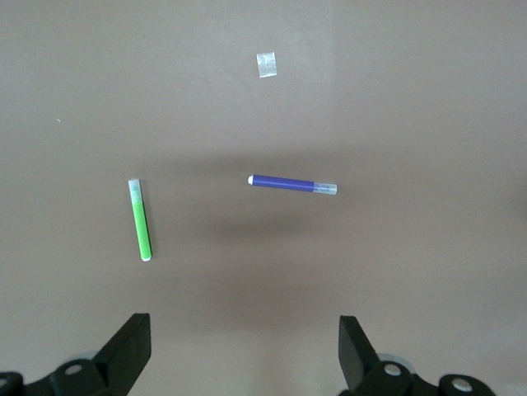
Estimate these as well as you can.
The side offset from the fingertips to the green pen @ <143, 239> works out to 183 mm to the left.
Moving straight along its axis, the tool tip reaches the level of the green pen @ <143, 239> after 336 mm.
The approach-axis offset between the TCP and the slim purple marker pen @ <258, 181> is 320 mm.
In the camera picture, the vertical way to aim at the slim purple marker pen @ <258, 181> is up.
